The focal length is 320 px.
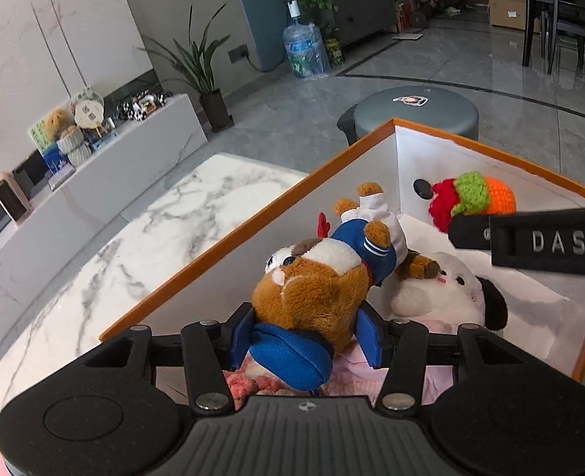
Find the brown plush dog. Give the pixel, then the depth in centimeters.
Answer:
(317, 285), 13.0 centimeters

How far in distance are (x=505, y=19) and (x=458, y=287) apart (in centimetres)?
420.5

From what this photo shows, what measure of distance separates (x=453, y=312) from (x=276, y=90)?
2.112m

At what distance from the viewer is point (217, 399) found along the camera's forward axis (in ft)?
0.207

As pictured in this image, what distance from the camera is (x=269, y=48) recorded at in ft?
6.695

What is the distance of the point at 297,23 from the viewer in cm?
182.3

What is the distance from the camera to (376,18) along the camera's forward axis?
7.664 feet

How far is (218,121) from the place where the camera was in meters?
1.698

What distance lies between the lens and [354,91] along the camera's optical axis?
169.3 cm

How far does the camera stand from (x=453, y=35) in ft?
7.848

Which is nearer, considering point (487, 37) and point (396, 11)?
point (487, 37)

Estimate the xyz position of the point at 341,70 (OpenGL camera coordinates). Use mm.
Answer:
(341, 1189, -2022)

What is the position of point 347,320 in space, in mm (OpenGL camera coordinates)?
(24, -36, -135)

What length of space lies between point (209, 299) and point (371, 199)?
128mm

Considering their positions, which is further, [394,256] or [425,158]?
[425,158]

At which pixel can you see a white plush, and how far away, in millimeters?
(440, 293), 185 millimeters

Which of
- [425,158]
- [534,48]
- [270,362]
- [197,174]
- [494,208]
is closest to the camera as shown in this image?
[270,362]

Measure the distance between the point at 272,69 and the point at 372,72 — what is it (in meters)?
0.755

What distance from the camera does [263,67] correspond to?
2084 mm

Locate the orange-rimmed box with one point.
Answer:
(237, 242)
